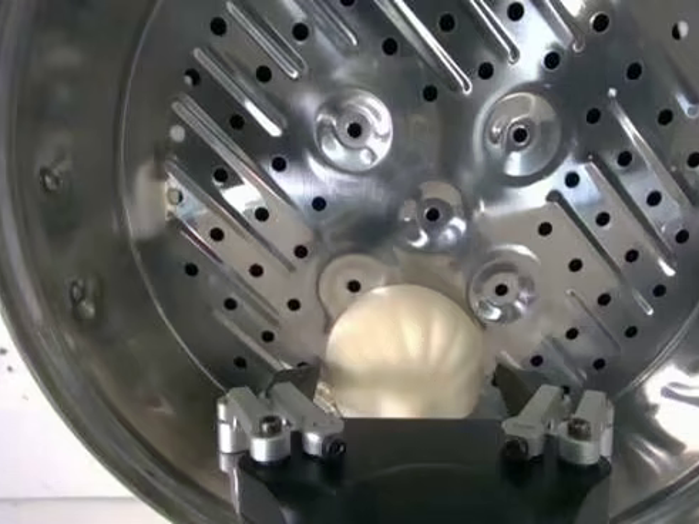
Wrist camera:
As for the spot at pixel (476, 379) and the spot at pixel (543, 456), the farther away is the spot at pixel (476, 379).
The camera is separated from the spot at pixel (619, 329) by 0.224 m.
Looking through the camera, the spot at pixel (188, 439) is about 0.225 m away.
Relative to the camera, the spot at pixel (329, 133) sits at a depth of 0.205 m.
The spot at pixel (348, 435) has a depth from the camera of 0.158 m.
